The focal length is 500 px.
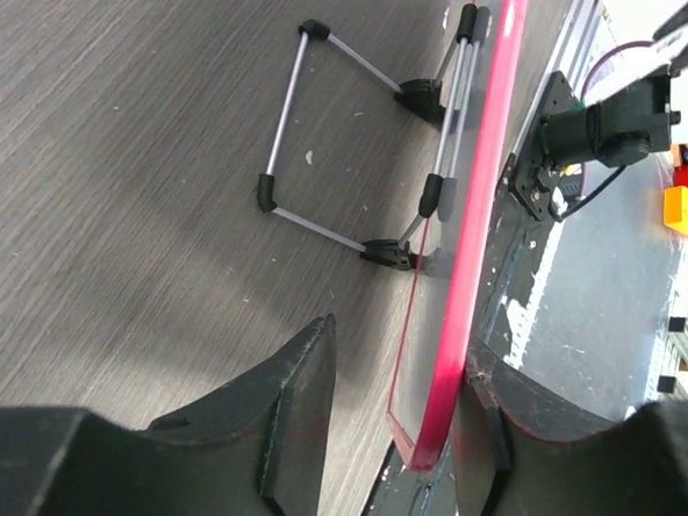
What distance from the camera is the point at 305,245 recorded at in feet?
1.229

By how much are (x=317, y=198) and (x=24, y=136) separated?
0.181 m

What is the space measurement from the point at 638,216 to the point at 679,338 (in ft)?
0.790

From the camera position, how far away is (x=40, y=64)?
0.922 ft

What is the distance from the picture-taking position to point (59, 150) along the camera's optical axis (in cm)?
28.4

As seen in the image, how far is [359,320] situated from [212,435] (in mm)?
339

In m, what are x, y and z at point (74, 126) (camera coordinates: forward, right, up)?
(0.289, -0.145, 0.071)

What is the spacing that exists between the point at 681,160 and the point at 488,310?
2.112ft

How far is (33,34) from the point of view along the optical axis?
28.0 centimetres

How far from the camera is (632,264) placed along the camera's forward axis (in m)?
0.734

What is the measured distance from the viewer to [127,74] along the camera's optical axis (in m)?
0.307

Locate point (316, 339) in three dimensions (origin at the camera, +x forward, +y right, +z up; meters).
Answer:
(0.121, -0.006, -0.020)

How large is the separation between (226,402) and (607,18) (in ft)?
2.842

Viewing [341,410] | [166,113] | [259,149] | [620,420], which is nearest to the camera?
[166,113]

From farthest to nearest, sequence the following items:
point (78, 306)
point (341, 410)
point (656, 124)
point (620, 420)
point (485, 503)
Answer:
point (620, 420) > point (656, 124) > point (341, 410) > point (78, 306) > point (485, 503)

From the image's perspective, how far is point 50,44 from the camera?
284mm

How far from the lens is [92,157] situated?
29.3 cm

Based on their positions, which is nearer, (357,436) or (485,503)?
(485,503)

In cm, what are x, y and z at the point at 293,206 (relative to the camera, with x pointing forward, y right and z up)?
(37.0, -3.5, 3.7)

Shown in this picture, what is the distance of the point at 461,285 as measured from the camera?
0.111 meters

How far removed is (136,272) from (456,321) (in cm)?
24.2

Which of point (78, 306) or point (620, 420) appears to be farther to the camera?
point (620, 420)

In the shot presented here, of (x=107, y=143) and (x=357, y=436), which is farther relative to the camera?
(x=357, y=436)
